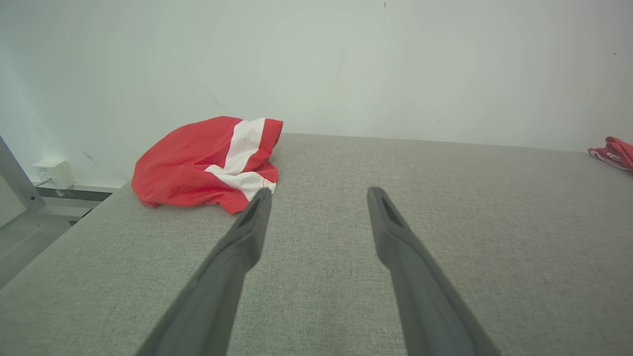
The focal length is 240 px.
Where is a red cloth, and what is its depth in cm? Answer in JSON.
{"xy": [205, 166], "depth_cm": 28.1}
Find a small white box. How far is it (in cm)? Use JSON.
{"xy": [51, 168], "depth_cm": 70.6}
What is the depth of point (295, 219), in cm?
26.3
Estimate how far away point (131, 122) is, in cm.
65.9
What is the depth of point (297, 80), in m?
0.587
